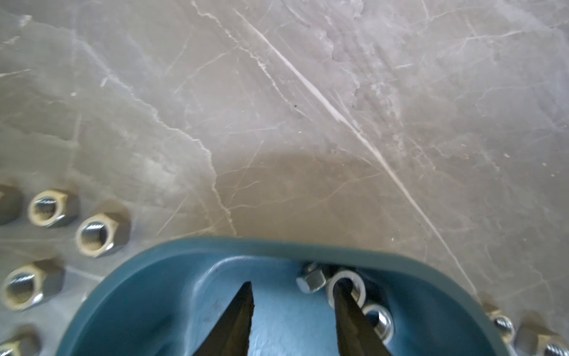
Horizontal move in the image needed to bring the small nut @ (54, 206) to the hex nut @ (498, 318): right.
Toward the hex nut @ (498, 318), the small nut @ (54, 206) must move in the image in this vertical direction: down.
